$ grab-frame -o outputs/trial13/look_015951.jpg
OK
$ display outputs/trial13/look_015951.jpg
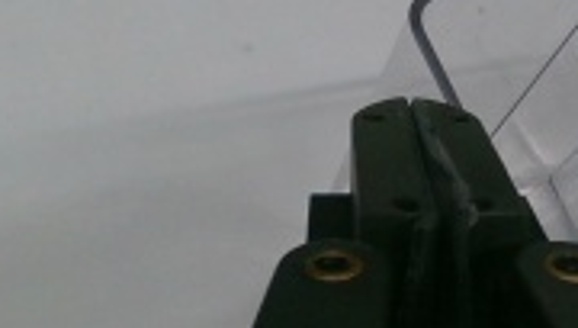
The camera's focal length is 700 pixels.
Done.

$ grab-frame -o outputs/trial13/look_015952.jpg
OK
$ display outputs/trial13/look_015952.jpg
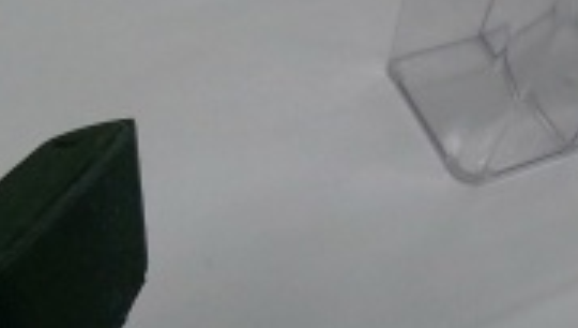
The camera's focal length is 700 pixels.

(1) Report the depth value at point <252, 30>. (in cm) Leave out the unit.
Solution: 25.6
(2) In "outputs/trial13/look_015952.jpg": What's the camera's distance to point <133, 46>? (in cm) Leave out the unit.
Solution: 24.9
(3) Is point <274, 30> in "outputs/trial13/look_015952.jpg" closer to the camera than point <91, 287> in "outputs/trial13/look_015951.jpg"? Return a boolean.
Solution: false
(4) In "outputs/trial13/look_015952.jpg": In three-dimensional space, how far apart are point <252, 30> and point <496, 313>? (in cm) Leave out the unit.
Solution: 13.1
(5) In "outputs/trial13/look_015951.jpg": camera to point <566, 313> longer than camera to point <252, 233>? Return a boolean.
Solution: false
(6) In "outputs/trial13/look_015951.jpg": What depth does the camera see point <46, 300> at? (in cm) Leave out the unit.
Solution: 17.8
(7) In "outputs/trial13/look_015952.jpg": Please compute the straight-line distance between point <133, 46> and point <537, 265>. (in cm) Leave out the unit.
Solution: 15.4
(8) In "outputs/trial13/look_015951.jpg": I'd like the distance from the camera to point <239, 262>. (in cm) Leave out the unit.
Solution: 18.9
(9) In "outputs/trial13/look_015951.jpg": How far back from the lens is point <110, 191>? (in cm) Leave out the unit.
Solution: 19.4
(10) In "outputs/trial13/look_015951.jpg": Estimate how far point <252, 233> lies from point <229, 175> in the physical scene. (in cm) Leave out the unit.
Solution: 1.9
